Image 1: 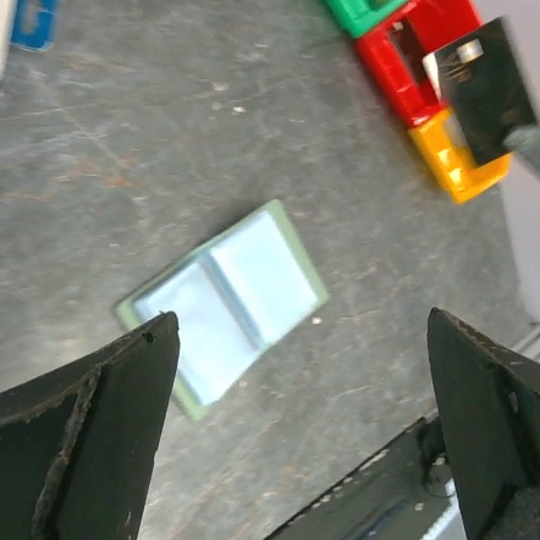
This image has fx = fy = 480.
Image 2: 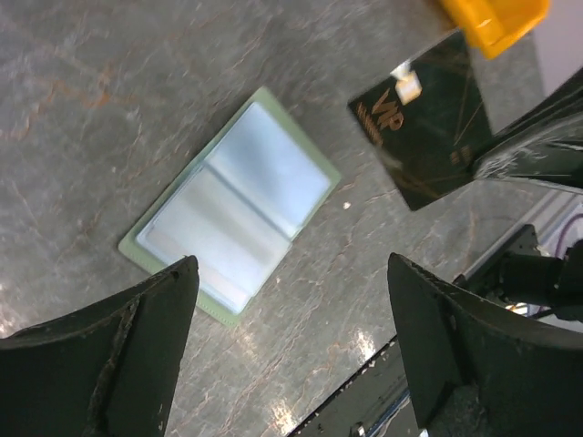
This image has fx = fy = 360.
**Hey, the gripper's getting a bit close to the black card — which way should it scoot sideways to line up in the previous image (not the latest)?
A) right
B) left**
A

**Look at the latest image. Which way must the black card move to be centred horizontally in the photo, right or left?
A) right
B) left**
B

